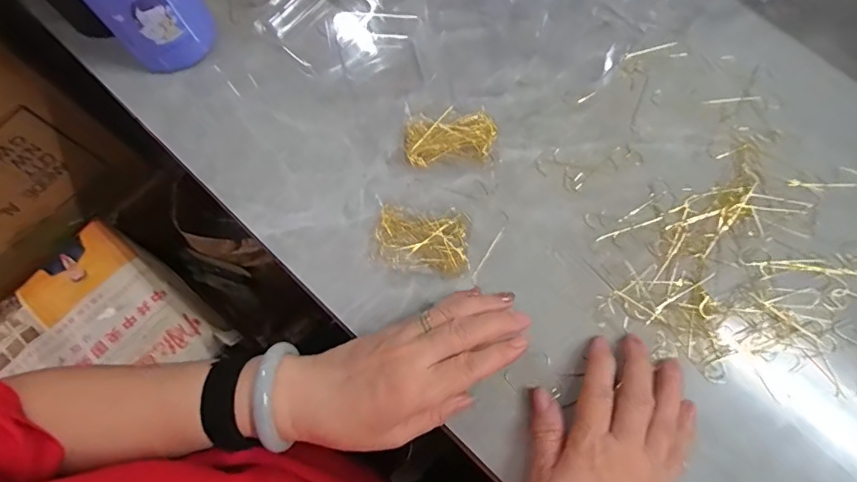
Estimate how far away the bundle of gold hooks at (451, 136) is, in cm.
39.6
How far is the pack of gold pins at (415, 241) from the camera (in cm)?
37.5
